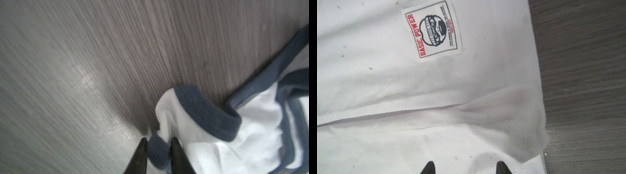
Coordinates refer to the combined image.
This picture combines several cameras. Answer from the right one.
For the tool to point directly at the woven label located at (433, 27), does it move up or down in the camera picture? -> It has to go up to point at the woven label located at (433, 27).
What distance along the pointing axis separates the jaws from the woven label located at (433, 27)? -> Roughly 6.4 centimetres.
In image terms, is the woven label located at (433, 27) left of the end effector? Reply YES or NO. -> YES
